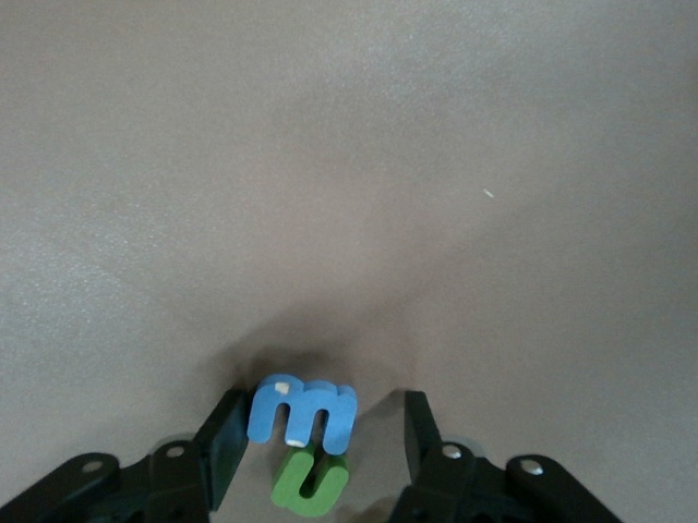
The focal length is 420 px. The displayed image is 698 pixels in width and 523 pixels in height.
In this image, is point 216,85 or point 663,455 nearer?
point 216,85

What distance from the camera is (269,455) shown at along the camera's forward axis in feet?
0.519

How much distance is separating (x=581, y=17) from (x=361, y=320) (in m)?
0.126

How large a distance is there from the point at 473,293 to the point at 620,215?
0.060 metres

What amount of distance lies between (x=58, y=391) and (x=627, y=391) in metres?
0.213

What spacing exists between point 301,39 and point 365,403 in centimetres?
12.7

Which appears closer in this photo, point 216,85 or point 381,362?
point 216,85

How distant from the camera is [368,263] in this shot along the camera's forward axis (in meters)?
0.148

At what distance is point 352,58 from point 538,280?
101mm

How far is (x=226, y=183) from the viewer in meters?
0.139

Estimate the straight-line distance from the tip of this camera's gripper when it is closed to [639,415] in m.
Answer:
0.126

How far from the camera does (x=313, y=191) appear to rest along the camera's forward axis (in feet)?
0.465

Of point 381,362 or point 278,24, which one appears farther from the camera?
point 381,362

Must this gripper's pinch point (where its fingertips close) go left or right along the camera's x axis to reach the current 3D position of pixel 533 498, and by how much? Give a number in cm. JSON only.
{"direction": "right", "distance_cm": 5.1}

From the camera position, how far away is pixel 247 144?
13.7 cm

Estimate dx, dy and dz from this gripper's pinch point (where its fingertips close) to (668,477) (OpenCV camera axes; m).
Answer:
(0.142, 0.026, 0.011)

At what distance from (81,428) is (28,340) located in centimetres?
3.6

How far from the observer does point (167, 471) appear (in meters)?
0.104

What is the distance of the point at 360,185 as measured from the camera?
143mm

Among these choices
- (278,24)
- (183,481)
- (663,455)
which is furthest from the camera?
(663,455)

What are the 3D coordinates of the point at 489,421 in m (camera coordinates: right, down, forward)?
(0.053, 0.060, 0.163)

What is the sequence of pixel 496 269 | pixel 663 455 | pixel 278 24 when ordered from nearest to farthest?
pixel 278 24
pixel 496 269
pixel 663 455

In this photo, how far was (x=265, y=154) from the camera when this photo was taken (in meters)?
0.138

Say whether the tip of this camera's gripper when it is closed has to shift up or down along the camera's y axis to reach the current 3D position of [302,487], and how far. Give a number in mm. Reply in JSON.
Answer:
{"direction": "down", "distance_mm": 21}

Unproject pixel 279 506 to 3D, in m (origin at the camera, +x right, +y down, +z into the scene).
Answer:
(-0.027, 0.088, 0.153)

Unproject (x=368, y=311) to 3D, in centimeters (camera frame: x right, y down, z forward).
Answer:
(0.6, 1.6, 15.1)

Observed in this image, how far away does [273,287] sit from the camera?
0.146 metres
